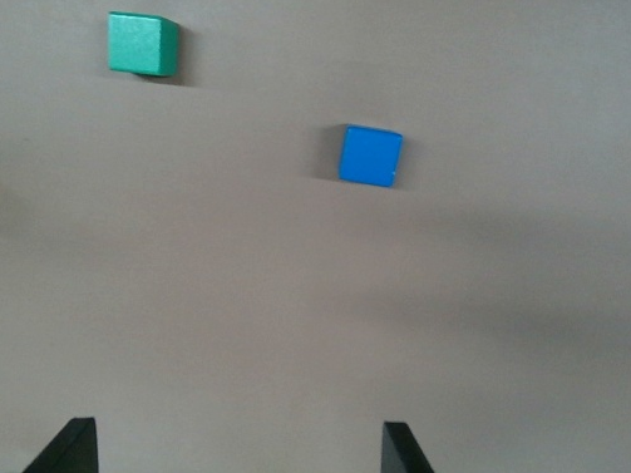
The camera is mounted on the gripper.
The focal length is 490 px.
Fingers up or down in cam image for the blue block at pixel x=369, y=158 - up
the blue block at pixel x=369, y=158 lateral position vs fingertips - right 10.0 cm
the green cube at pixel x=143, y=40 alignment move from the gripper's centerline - left 10.6 cm, up 22.0 cm
